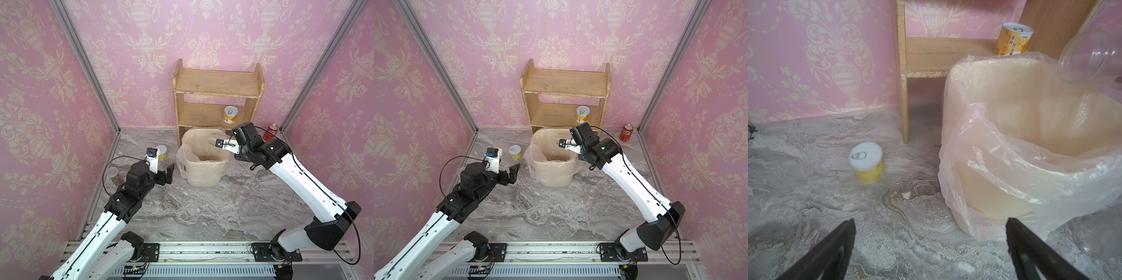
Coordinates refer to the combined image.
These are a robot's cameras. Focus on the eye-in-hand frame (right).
The real-world distance between point (952, 38) and point (898, 184) is approximately 0.428 m.
The real-world distance between point (1035, 248) and point (790, 44) is approximately 0.584 m.
The real-world distance between point (767, 24) and point (865, 29) is approximately 0.212 m.
As for point (1010, 218) and point (865, 29), the farther away is point (865, 29).
The depth of point (898, 184) is 0.391 m.
Comparing point (790, 44) and point (1035, 248), the smaller distance from the camera belongs to point (1035, 248).
